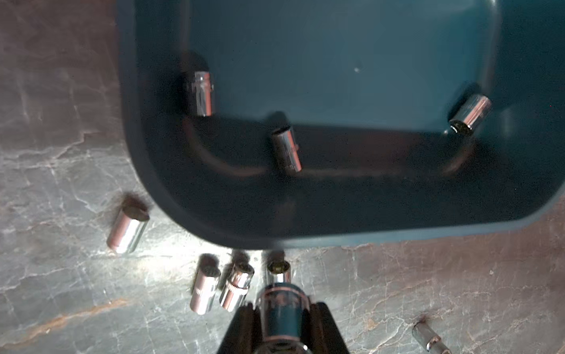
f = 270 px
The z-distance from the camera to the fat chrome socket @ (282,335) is 84 millimeters.
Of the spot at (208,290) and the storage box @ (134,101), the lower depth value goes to the storage box @ (134,101).
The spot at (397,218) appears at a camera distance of 142 millimeters.
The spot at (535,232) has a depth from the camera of 274 millimeters.
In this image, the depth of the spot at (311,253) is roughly 200 millimeters.
